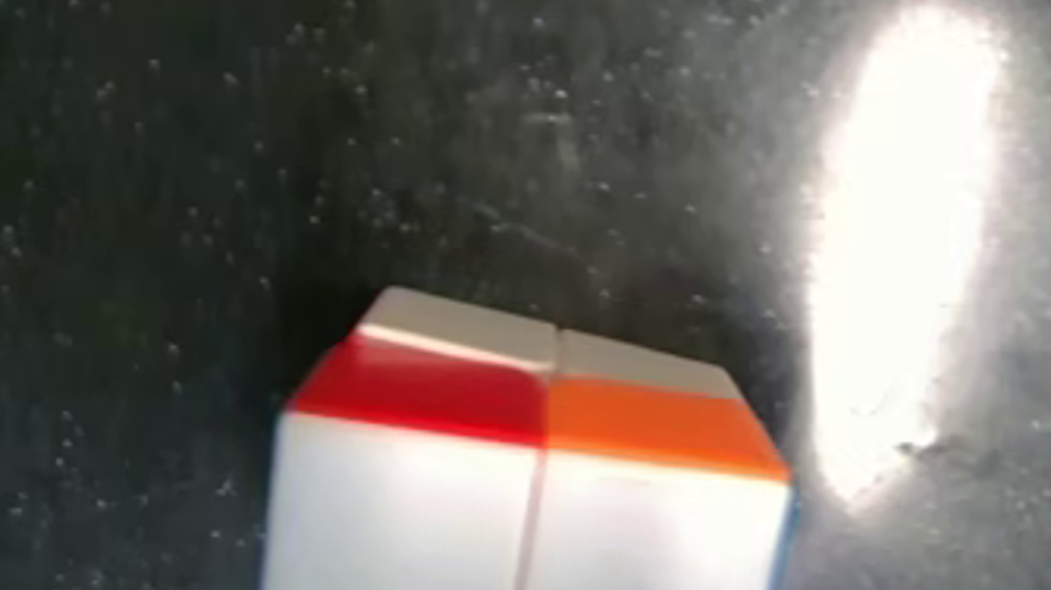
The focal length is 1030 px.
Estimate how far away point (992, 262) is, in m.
0.159
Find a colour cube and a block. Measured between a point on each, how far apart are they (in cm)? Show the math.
Colour cube: pixel (525, 525), depth ≈ 10.8 cm
Block: pixel (406, 453), depth ≈ 10.6 cm
Gap in the image plane ≈ 1.4 cm
Depth gap = 10.8 - 10.6 = 0.2 cm
Distance = √(gap in the image plane² + depth gap²) = √(1.4² + 0.2²) = 1.4 cm
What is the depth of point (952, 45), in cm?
15.2
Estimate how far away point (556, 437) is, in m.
0.109
